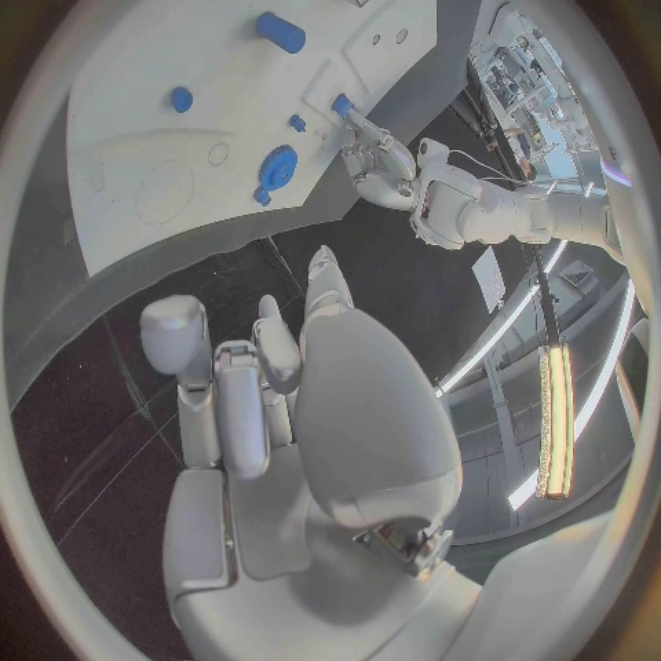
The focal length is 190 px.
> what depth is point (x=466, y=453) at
The camera is 2239mm from point (x=466, y=453).
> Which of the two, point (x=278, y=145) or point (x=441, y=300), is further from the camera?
It's point (x=441, y=300).
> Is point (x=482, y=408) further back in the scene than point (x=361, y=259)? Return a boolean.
True
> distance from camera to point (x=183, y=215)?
I'd estimate 163mm.
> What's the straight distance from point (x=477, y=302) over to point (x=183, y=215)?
It's about 1427mm.
